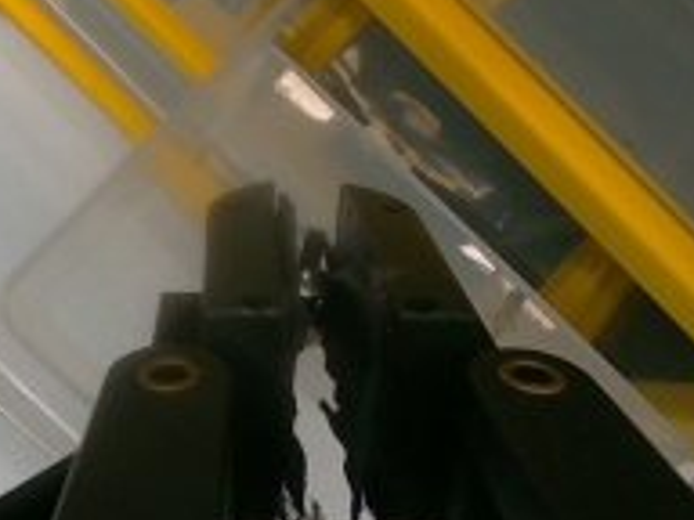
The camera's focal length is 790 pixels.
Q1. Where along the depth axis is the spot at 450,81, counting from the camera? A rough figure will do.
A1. About 14 centimetres.

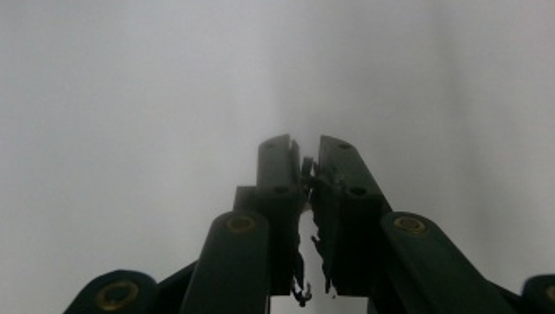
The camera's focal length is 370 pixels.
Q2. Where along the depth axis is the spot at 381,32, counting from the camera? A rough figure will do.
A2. About 17 centimetres.

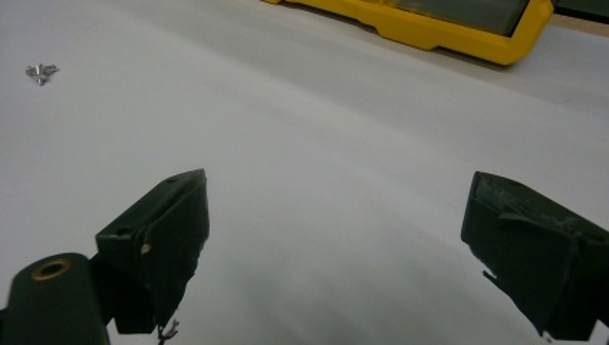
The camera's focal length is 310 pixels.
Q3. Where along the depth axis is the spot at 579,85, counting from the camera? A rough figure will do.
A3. About 26 centimetres.

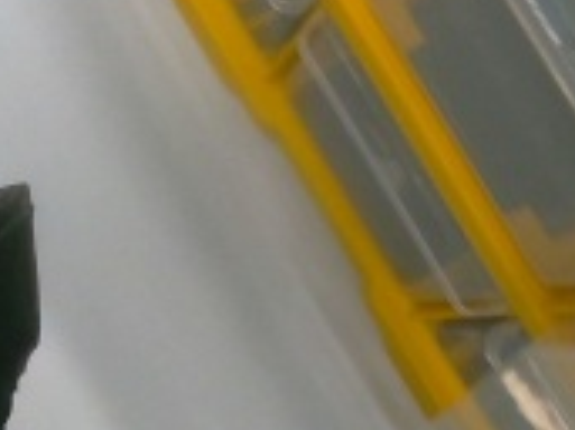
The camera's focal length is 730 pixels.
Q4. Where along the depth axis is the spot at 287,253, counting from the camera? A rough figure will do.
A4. About 34 centimetres.

